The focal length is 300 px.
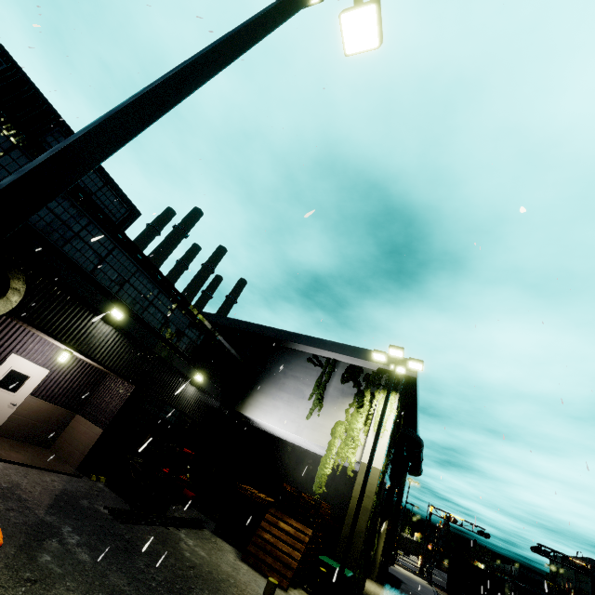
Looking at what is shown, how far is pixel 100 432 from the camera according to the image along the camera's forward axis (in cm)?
1184

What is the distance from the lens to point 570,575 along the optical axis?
217ft

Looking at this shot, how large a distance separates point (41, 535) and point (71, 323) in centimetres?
631

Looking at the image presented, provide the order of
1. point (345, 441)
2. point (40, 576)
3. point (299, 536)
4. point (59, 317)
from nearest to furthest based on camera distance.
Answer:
point (40, 576)
point (59, 317)
point (299, 536)
point (345, 441)

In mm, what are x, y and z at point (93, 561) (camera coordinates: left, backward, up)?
(4282, -6242, -5530)

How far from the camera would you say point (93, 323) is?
10961 millimetres

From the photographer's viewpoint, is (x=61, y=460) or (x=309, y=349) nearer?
(x=61, y=460)

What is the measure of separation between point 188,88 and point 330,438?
16.6m

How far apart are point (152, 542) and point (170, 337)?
7882mm

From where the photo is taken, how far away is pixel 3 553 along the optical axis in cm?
513

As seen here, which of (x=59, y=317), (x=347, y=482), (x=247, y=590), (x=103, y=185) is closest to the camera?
(x=247, y=590)

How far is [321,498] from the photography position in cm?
1781

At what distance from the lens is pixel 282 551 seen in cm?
1198

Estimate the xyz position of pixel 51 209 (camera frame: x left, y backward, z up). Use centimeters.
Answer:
(785, -950, 281)

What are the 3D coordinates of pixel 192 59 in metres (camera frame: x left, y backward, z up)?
(0.87, -2.47, 1.97)

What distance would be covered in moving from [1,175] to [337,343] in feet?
52.3

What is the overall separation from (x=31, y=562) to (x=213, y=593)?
4.35 m

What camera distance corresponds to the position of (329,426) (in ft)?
53.7

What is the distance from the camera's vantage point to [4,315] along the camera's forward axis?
10.2 meters

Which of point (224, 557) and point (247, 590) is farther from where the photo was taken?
point (224, 557)

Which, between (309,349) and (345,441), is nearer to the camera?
(345,441)

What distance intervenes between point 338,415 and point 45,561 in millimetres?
13220

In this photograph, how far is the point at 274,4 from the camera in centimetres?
328
